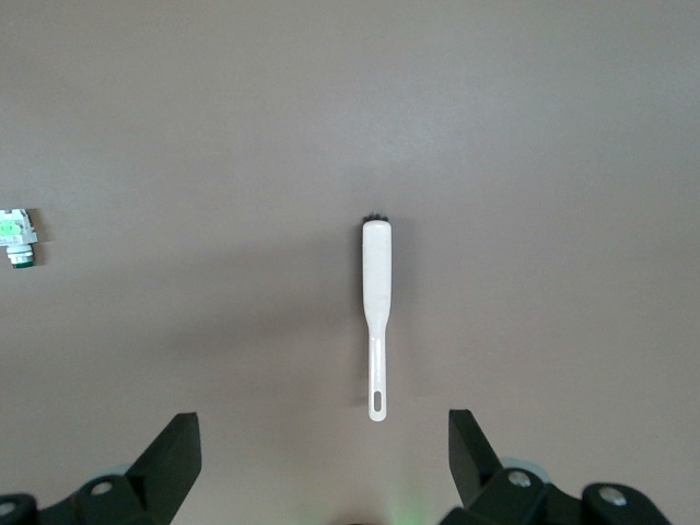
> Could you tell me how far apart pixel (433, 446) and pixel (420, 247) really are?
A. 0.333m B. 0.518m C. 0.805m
A.
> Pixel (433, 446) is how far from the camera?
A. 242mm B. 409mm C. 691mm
C.
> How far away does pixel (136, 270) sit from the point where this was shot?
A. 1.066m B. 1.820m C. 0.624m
C.
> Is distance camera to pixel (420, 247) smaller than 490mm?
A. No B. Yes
A.
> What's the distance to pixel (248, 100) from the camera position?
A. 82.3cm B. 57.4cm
B.
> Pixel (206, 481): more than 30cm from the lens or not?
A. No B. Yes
B.
